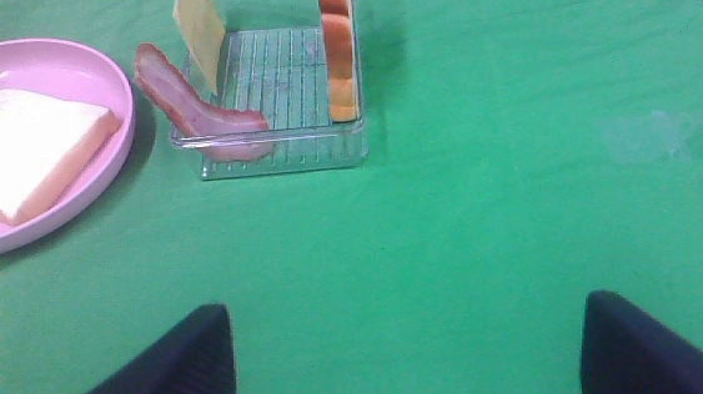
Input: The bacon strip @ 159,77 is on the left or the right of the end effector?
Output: left
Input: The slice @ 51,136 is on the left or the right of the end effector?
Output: left
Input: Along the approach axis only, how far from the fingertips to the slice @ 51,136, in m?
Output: 0.333 meters
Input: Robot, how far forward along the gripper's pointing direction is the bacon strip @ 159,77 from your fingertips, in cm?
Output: 31.6 centimeters
